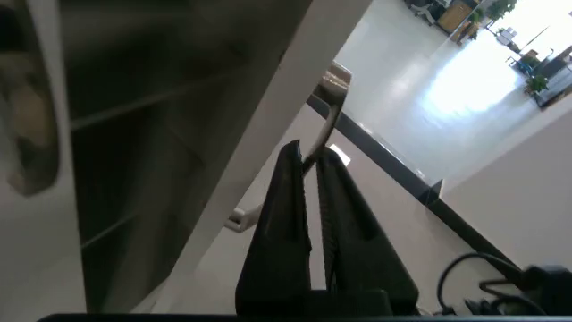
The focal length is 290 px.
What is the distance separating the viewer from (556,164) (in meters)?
1.102

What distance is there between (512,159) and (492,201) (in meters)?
0.207

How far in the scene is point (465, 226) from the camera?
1.402 meters

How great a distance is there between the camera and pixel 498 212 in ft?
4.235

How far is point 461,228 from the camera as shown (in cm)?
141.7

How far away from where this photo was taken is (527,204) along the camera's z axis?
1198mm

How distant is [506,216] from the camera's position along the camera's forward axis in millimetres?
1271

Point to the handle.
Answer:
[332,98]

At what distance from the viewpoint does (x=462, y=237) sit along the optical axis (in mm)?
1456

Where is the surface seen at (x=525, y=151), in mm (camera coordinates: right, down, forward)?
(978, -55, 1174)

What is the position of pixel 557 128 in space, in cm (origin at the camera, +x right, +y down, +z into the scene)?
(102.5, -13.8, 108.6)

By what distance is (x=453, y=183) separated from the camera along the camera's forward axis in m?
1.433
